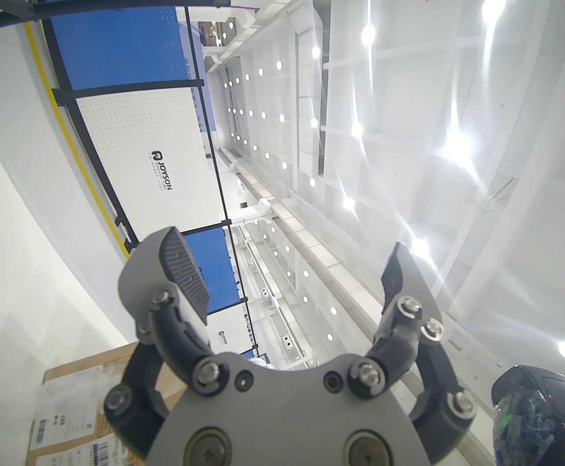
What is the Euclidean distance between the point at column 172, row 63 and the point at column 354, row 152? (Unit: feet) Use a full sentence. The point at column 172, row 63 and the point at column 354, row 152 sit about 13.2ft from each other.
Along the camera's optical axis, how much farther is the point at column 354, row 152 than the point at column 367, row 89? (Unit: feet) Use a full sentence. Subtracting the depth of the point at column 367, row 89 from that of the point at column 354, row 152 gives 2.6ft.
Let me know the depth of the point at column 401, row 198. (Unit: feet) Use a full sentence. The z-distance from the camera to the point at column 401, row 198 is 14.0ft.
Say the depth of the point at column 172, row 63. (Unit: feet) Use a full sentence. The camera is separated from the point at column 172, row 63 by 5.7ft.
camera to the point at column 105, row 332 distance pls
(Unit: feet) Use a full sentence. The depth at the point at column 105, row 332 is 1.7ft.
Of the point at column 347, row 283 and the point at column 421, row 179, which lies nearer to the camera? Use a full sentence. The point at column 347, row 283 and the point at column 421, row 179 differ in depth, and the closer of them is the point at column 421, row 179.
